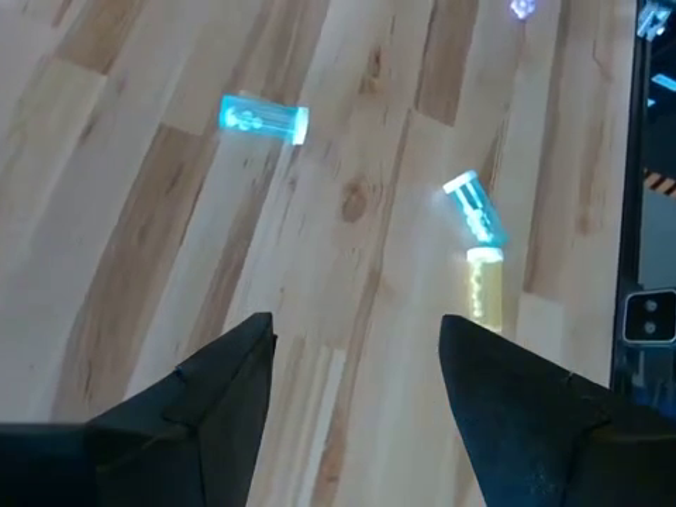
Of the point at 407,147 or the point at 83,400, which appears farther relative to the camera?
the point at 407,147

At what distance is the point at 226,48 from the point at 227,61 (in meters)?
0.01

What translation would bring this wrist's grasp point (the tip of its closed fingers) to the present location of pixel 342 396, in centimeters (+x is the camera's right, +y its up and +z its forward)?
(-0.4, -8.0, 20.8)

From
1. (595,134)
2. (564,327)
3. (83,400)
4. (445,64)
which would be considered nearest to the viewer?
(83,400)

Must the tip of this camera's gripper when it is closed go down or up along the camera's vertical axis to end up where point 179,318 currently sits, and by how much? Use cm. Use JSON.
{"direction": "down", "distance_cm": 2.3}

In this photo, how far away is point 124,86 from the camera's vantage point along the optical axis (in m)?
0.32

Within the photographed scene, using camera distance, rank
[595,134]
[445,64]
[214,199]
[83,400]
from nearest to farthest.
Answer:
[83,400] → [214,199] → [445,64] → [595,134]

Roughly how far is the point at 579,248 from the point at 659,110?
468mm

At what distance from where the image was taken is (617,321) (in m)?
0.40

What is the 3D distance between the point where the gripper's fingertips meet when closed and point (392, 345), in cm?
23.4

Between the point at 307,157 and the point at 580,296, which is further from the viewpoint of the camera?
the point at 580,296

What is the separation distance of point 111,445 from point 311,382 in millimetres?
287

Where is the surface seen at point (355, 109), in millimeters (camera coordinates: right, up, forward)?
(14, 117, 373)

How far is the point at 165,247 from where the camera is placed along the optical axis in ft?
1.00

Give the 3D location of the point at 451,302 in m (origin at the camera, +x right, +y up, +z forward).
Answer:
(0.088, -0.038, 0.358)

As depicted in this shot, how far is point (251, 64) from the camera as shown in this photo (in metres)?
0.35

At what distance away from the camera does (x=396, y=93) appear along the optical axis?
1.274 ft

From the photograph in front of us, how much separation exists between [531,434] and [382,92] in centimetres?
35.4

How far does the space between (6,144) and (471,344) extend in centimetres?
32.5

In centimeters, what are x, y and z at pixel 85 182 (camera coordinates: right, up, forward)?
(-16.9, 4.7, 29.8)

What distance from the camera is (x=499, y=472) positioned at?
0.263 feet

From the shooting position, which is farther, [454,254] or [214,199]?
[454,254]

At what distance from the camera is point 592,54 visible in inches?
18.57

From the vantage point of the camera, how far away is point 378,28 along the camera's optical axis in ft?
1.31

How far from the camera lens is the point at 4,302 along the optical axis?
0.881 feet

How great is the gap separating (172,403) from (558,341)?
1.248 feet

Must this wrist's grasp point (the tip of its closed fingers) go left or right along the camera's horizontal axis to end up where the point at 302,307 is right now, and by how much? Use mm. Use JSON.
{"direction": "left", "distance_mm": 32}
